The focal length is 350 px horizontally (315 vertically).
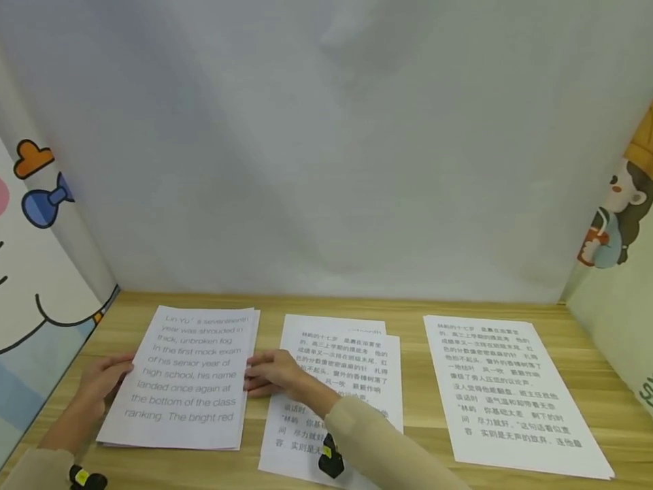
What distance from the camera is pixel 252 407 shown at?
0.571m

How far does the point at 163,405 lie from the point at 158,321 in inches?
7.62

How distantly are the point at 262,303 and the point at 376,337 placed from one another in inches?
9.96

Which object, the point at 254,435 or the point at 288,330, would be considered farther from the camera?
the point at 288,330

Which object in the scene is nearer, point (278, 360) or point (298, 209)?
point (278, 360)

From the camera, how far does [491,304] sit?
820mm

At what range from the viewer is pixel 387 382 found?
62.8 cm

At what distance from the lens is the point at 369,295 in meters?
0.773

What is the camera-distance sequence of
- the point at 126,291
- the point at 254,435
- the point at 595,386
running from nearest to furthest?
the point at 254,435, the point at 595,386, the point at 126,291

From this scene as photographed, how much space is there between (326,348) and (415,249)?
0.920ft

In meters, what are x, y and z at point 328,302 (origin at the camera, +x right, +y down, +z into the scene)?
(0.004, 0.140, 0.769)

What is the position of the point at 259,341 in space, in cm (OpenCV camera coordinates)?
(-13.5, 21.3, 68.4)

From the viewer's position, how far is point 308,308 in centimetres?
76.4

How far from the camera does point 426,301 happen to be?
31.33 inches

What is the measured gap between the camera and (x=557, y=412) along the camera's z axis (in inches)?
23.94

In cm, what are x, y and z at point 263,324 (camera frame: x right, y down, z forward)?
(-13.4, 18.6, 72.2)

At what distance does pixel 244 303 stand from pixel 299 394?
0.953ft

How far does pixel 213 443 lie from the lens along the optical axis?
0.514m

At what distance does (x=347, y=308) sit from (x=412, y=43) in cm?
55.1

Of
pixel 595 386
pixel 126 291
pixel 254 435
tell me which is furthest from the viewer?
pixel 126 291

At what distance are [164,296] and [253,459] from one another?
42.5 cm

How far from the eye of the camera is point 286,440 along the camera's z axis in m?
0.535
